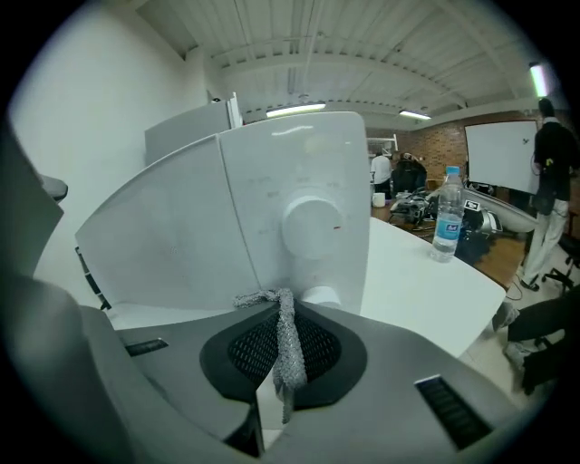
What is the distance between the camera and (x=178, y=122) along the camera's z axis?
49.7cm

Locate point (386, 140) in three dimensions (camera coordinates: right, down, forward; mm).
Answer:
(2881, -2682, 3156)

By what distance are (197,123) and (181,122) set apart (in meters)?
0.095

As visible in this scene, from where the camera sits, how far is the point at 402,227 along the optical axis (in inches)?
19.55

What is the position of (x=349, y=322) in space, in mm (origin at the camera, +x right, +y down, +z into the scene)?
(36, 55, 70)

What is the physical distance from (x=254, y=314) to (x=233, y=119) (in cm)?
82.6

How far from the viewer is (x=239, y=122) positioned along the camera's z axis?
0.569 metres

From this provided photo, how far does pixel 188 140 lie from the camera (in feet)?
1.787

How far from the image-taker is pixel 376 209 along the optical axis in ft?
2.852

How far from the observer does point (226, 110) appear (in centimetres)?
54.0

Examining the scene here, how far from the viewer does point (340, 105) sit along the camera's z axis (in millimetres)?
2900

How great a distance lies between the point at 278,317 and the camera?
0.292 feet

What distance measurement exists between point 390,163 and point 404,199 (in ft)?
9.350

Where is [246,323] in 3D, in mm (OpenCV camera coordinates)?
(-25, 55, 70)

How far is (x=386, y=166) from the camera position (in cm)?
242.6
